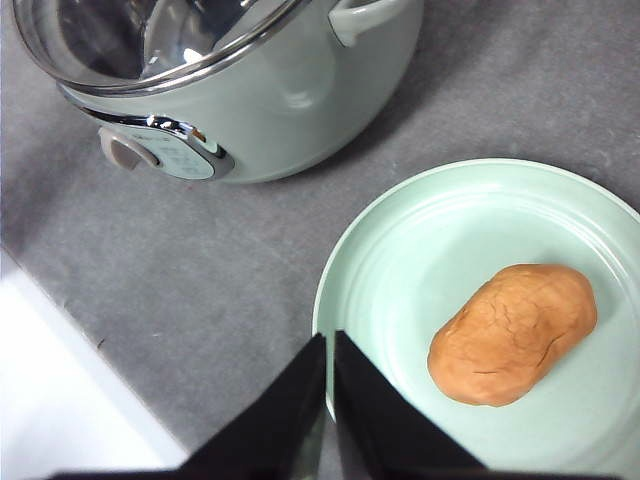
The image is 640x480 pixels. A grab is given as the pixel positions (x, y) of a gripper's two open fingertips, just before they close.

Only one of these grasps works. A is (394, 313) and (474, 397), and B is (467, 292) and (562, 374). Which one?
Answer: B

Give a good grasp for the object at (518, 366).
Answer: [[459, 286], [564, 388]]

